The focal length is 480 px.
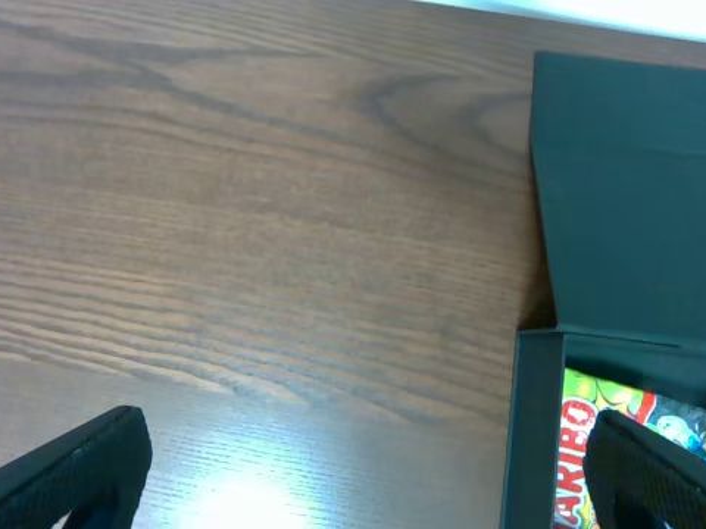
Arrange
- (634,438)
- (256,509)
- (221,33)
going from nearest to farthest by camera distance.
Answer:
(634,438) → (256,509) → (221,33)

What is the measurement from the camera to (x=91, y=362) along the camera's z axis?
375 mm

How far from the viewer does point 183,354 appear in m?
0.374

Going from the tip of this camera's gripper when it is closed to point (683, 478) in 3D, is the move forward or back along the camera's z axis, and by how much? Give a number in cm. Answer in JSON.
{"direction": "back", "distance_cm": 2.9}

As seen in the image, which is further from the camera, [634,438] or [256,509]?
[256,509]

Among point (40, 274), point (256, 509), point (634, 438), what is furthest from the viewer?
point (40, 274)

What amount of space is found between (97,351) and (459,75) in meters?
0.372

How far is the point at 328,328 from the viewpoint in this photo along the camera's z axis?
375 mm

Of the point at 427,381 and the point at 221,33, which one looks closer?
the point at 427,381

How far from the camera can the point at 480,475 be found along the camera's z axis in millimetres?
357

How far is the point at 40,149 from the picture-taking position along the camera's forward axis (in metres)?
0.402

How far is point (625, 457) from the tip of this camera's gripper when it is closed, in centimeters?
4.8

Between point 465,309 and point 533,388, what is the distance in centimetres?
7.7

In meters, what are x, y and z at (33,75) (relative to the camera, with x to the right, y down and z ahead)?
(-0.275, -0.162, 0.412)

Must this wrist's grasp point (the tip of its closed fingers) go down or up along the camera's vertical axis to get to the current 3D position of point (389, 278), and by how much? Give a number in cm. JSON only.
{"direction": "up", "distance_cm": 2.3}

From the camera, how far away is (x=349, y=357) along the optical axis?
0.372 metres

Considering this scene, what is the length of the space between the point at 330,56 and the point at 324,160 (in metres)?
0.095

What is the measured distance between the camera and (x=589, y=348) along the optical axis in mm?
367

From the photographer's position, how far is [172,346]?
0.376m

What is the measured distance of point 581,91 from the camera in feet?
1.316

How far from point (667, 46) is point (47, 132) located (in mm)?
538

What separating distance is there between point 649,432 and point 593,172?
34.1cm

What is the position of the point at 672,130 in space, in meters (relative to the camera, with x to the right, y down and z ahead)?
(0.271, -0.114, 0.394)

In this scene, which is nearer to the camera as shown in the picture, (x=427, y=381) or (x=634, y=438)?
(x=634, y=438)

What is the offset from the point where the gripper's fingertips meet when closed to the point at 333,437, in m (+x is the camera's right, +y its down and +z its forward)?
(-0.016, 0.098, 0.268)

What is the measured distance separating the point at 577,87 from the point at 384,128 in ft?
0.557

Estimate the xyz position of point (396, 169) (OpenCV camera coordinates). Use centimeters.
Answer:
(3.6, -7.8, 39.4)
